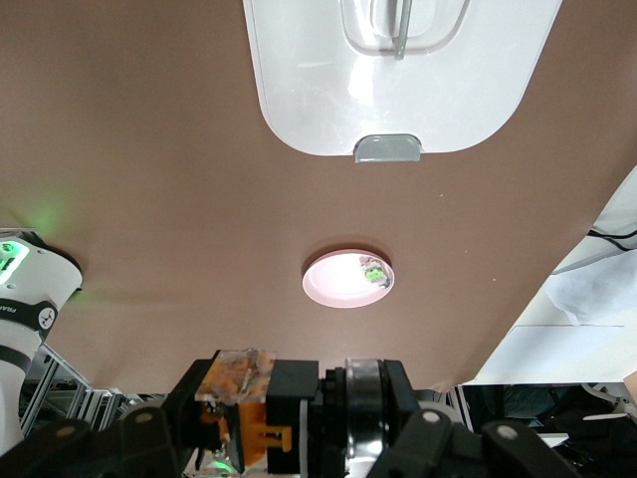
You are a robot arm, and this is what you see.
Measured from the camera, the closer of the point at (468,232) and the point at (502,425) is the point at (502,425).
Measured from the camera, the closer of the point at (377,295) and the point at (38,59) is the point at (38,59).
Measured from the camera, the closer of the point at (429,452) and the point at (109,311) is the point at (429,452).
